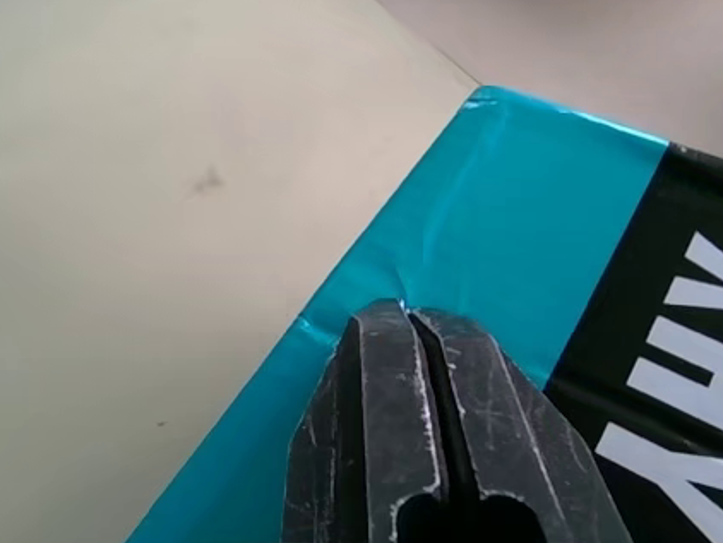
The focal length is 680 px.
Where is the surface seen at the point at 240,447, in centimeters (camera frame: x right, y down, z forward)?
(-1.8, 2.7, 10.0)

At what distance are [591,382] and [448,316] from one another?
0.091 ft

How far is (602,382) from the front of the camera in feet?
0.340

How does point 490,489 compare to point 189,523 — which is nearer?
point 490,489

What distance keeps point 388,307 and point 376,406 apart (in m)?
0.031

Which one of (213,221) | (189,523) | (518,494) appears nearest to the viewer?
(518,494)

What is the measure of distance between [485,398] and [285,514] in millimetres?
24

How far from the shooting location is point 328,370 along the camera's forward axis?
0.080m

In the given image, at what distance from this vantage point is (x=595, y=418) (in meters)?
0.100

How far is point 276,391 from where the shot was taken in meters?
0.106

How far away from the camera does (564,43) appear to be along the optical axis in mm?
254

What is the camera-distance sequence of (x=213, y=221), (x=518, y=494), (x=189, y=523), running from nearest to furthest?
(x=518, y=494) < (x=189, y=523) < (x=213, y=221)

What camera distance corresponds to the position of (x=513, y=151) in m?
0.129

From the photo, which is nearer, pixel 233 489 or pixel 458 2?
pixel 233 489

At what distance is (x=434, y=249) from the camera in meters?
0.121

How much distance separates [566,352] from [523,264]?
0.017 meters

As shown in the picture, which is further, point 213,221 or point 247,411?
point 213,221

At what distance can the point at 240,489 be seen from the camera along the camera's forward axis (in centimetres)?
9.7

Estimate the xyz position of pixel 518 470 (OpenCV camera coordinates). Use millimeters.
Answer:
(15, 19, 63)

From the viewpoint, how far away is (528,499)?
0.196 ft

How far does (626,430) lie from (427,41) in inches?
7.71

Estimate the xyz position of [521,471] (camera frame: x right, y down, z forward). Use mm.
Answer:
(15, 19, 63)
